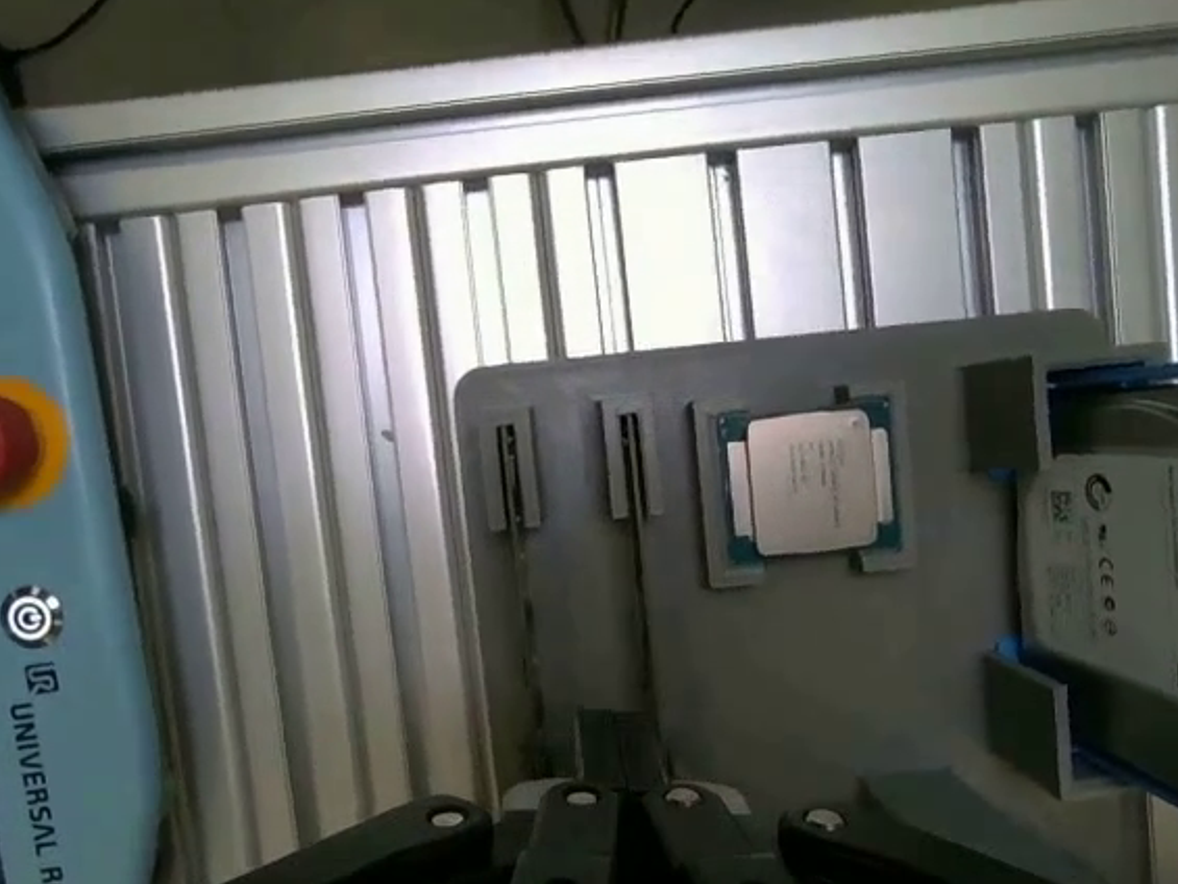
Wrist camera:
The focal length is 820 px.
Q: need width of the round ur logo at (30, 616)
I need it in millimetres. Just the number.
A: 17
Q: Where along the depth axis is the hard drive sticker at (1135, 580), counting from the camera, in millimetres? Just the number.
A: 206
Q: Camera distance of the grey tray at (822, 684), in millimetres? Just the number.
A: 264
